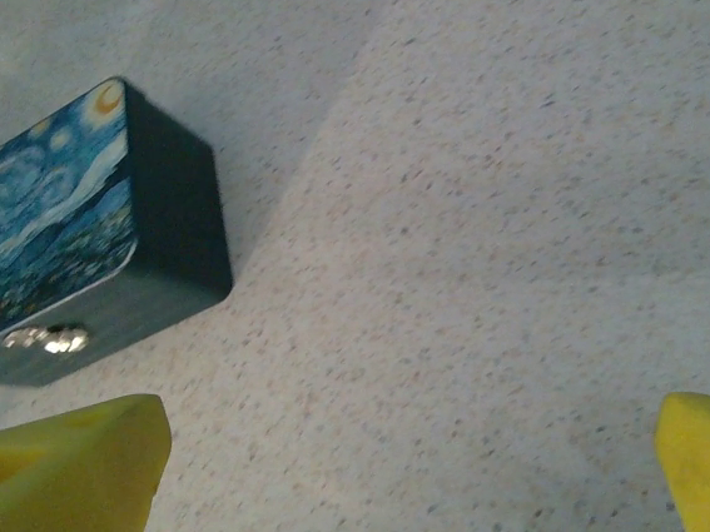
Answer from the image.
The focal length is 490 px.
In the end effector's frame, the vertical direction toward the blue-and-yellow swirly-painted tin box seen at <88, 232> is down.
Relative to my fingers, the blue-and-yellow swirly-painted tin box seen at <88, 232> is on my left.
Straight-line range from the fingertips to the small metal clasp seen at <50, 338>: 256 mm.
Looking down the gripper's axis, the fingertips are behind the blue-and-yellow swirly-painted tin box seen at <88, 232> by 151 mm.
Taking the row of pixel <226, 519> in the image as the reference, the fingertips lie above it.
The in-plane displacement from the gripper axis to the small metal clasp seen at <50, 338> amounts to 192 mm to the left and 93 mm down.
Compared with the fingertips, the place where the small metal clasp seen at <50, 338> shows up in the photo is higher.
